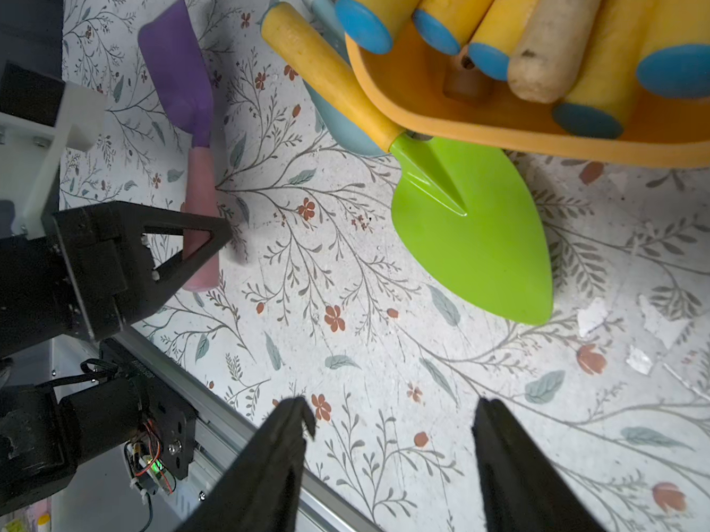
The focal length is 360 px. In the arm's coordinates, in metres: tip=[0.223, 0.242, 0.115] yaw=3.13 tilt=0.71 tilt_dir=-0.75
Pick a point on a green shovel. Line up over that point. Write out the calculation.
Green shovel: pixel (464, 212)
Going straight down, the gripper lands at: (500, 322)
Offset right in the picture ≈ -0.023 m
Offset up in the picture ≈ 0.051 m
Picture right, in the arm's axes = (cos(yaw), sin(yaw)) = (cos(3.13), sin(3.13)) = (-1.000, 0.012)
Picture up, in the arm's axes = (-sin(yaw), cos(yaw)) = (-0.012, -1.000)
Move = offset right × picture right + offset up × picture up = -0.023 × (-1.000, 0.012) + 0.051 × (-0.012, -1.000) = (0.022, -0.051) m
Goal = tip + move = (0.223, 0.242) + (0.022, -0.051) = (0.245, 0.191) m
Distance to move = √(0.022² + (-0.051)²) = 0.056 m
Already lined up (within 0.02 m)? 0.056 ≥ 0.02, so no
